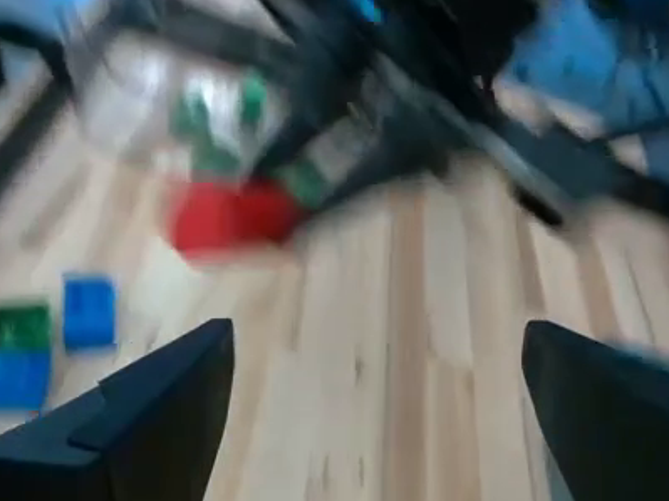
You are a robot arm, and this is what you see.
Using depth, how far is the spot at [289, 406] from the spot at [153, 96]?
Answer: approx 33.3 cm
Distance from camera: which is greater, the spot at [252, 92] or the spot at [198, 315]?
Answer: The spot at [252, 92] is farther.
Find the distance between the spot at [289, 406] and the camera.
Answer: The camera is 38.6 cm from the spot at [289, 406].
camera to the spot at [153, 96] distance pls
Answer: That's 52.9 cm.
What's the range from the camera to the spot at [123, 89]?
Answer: About 51.8 cm from the camera.
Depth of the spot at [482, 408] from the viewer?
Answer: Somewhere near 44.2 cm.
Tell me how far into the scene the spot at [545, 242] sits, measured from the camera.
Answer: 60.7 cm or so.
